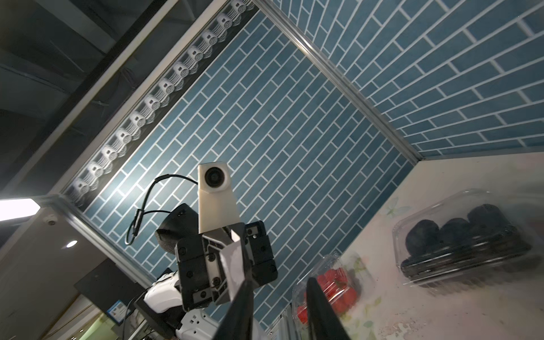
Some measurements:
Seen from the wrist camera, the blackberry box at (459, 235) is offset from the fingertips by 33.3 cm to the right.
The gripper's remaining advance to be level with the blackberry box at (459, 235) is 20.5 cm.
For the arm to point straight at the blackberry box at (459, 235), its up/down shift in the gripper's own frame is 15.6 cm down.
